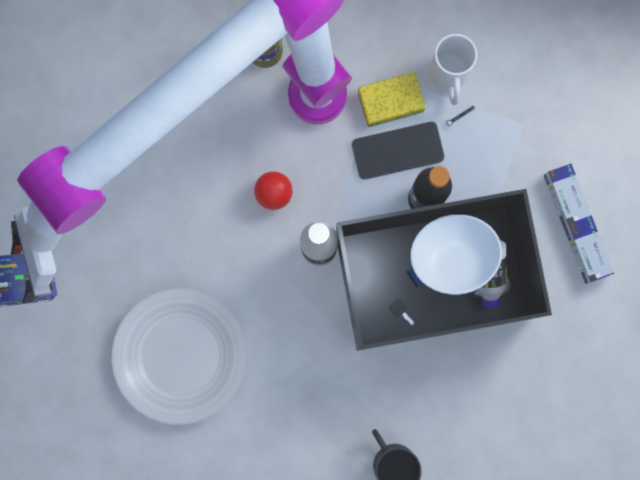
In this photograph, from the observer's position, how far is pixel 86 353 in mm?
1846

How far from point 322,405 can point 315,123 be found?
47.9 cm

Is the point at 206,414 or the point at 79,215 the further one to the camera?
the point at 206,414

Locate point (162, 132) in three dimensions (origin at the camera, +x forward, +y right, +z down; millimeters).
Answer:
(1349, -194, -132)

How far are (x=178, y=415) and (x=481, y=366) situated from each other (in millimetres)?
513

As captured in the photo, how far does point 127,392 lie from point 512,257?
68.5cm

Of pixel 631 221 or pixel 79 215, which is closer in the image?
pixel 79 215

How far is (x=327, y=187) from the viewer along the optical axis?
1876 millimetres

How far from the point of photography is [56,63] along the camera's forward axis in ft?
6.24

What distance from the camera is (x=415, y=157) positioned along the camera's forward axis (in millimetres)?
1873

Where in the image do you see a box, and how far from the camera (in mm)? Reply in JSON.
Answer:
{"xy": [578, 223], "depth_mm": 1828}

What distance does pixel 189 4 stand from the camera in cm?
191.2

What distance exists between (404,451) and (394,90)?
0.61 meters

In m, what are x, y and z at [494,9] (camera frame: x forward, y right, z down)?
(1.910, 0.304, -0.402)

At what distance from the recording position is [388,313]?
184.9 cm

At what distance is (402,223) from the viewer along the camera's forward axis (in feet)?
5.98

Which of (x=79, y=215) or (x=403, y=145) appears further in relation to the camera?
(x=403, y=145)

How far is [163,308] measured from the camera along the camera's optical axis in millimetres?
1843

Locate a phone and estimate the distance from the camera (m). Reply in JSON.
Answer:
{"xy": [398, 150], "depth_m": 1.875}
